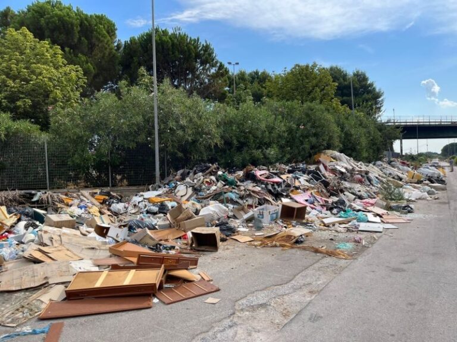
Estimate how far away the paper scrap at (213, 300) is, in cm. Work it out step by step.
Edge pixels: (205, 299), (219, 301)
Physical size ~ 17.7 cm
Apparent size = sqrt((219 - 205)**2 + (301 - 299)**2) = 14 px
Focal length ~ 360 px
Depth = focal length * physical size / apparent size = 360 * 17.7 / 14 = 455.1 cm
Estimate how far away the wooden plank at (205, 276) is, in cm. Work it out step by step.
Edge pixels: (199, 271), (210, 281)
Physical size ~ 23.3 cm
Apparent size = sqrt((210 - 199)**2 + (281 - 271)**2) = 15 px
Depth = focal length * physical size / apparent size = 360 * 23.3 / 15 = 559.2 cm
